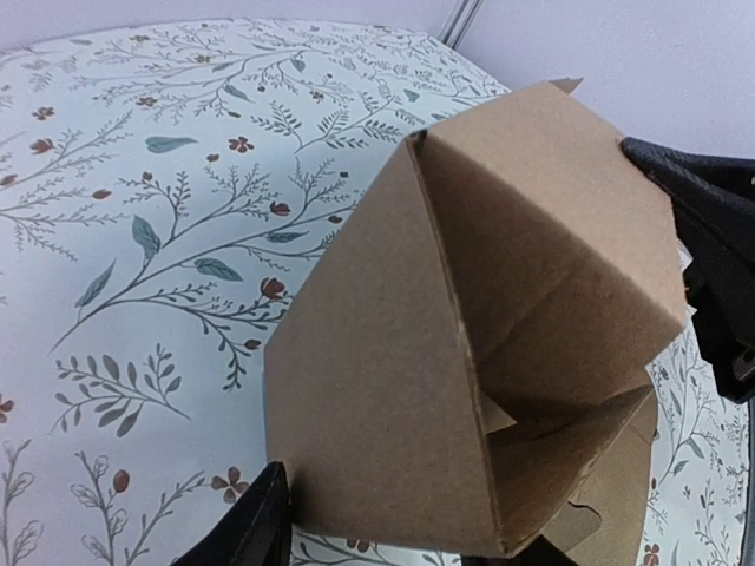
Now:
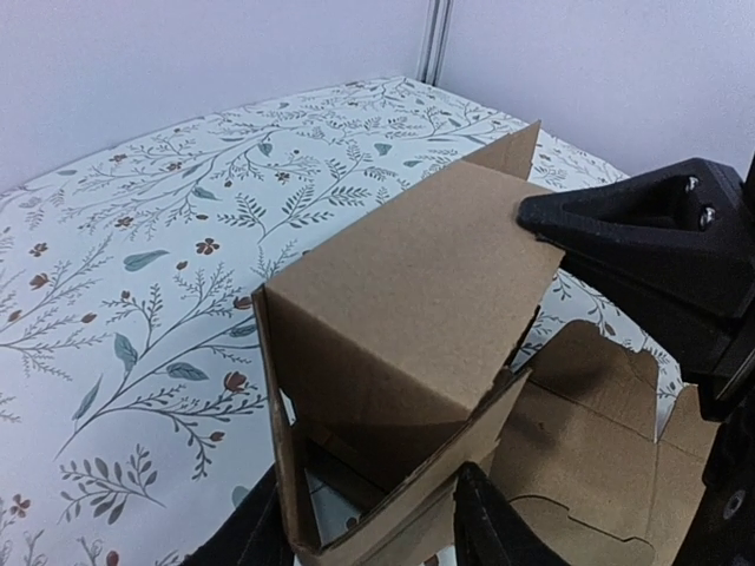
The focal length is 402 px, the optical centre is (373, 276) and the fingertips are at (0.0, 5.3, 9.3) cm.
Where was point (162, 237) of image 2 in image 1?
[190, 125]
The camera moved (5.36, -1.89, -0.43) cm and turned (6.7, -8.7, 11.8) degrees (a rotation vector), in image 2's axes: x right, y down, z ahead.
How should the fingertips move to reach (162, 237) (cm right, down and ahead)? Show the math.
Match in image 1: (190, 125)
Lens distortion: significant, but it mostly cancels in the depth
With the camera's turn undone = (190, 125) rotated by (-6.7, 8.7, -11.8) degrees = (244, 214)
Disparity in x = 244 - 162 = 82 px
Pixels from centre = 244 - 373 = -129 px
Depth = (focal length × move right - pixels from centre × move ahead) / disparity = (402 × 5.36 - (-129) × (-0.43)) / 82 = (2154.72 - 55.47) / 82 = 2099.25 / 82 = 25.6 cm
Right of the camera ≈ -15.0 cm
Down from the camera ≈ -2.7 cm
Offset = (right, down, depth) - fingertips = (-15.0, -2.7, 25.6) - (0.0, 5.3, 9.3) = (-15.0, -8.0, 16.3) cm
Would closing now pinch that exact spot? no
